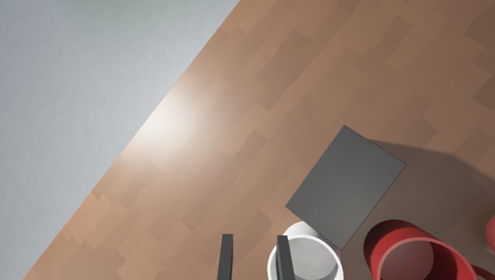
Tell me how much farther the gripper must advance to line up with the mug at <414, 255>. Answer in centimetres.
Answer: ~18 centimetres.
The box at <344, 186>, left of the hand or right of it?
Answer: Right.
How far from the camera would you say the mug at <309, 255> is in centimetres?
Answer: ~42 centimetres.
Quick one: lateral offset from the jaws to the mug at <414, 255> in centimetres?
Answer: 22 centimetres to the right.
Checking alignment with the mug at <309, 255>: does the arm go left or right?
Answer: Right.
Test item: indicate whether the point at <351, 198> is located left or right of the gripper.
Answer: Right.
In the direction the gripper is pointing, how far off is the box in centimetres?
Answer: ~18 centimetres.
